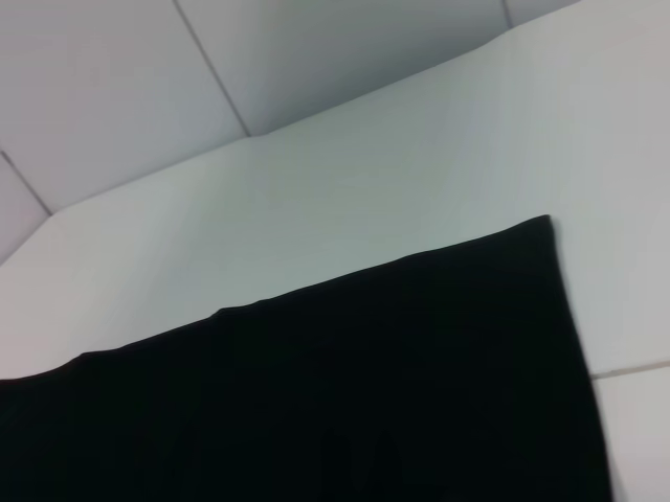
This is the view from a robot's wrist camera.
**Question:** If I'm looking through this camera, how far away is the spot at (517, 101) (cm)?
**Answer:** 61.3 cm

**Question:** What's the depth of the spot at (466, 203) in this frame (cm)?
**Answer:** 50.6 cm

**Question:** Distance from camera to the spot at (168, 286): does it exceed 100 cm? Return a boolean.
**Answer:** false

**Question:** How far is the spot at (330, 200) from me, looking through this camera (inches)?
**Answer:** 24.9 in

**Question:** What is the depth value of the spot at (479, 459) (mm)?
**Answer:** 308 mm

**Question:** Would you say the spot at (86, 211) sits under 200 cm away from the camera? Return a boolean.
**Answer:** true

